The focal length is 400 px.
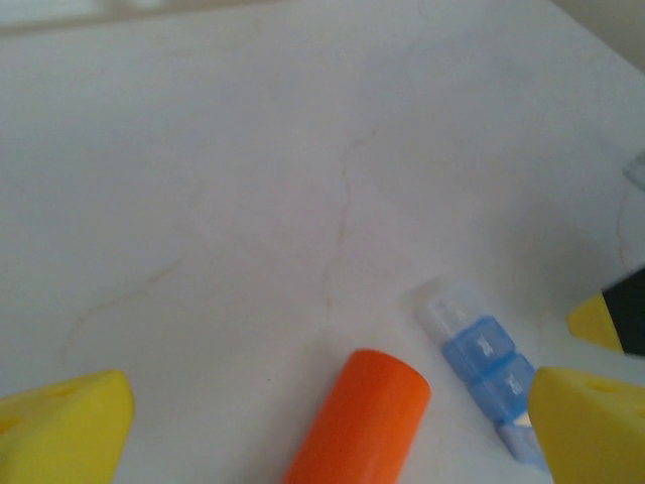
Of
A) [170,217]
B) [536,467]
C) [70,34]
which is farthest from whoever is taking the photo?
[70,34]

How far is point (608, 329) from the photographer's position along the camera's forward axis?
0.22 meters

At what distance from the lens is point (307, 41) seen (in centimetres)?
43.2

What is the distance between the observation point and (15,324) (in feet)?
0.78

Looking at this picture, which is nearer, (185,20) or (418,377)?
(418,377)

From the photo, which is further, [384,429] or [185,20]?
[185,20]

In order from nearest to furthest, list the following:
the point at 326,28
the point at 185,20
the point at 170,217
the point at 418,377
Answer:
the point at 418,377 < the point at 170,217 < the point at 185,20 < the point at 326,28

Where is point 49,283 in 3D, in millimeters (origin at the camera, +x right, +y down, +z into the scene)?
(-176, 27, 252)

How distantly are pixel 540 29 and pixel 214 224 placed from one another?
53.1cm

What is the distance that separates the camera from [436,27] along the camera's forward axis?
1.621 feet

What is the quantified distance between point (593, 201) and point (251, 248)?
33.0cm

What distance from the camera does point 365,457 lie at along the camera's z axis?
0.19m

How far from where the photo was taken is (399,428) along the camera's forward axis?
0.646 feet

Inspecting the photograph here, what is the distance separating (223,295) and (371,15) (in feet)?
1.31

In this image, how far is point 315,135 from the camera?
360 mm

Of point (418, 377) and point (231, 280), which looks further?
point (231, 280)

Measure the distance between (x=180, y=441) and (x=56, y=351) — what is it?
0.301 ft

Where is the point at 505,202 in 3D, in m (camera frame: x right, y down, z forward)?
(0.166, -0.036, 0.359)

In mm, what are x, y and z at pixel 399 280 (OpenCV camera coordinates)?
(57, 30, 298)

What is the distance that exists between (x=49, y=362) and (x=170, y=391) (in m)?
0.07

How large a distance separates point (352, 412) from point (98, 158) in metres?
0.27

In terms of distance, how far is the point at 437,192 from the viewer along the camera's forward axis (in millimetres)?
351

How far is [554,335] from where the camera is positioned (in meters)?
0.30
